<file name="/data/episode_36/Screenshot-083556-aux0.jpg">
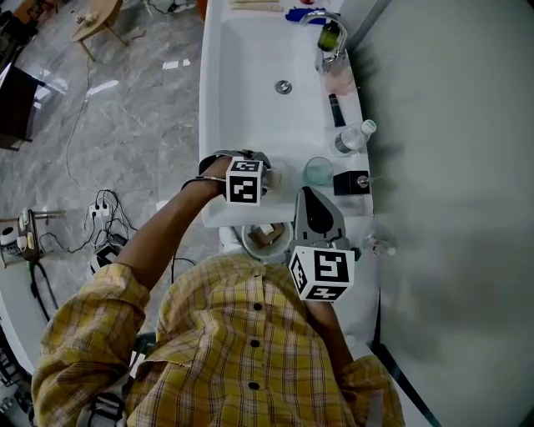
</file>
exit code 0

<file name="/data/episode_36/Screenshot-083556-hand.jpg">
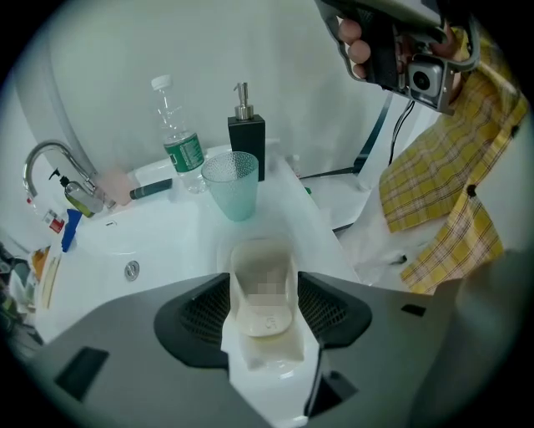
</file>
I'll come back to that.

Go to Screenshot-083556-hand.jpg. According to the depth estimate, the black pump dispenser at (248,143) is 20.4 centimeters from the camera.
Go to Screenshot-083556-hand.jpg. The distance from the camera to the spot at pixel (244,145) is 20.6 centimeters.
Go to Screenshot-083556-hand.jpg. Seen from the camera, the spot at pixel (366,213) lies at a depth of 32.3 centimeters.
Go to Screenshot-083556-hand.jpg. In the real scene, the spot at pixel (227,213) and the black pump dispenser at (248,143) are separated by 12.6 centimeters, point to point.
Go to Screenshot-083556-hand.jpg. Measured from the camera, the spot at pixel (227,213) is 19.8 centimeters away.
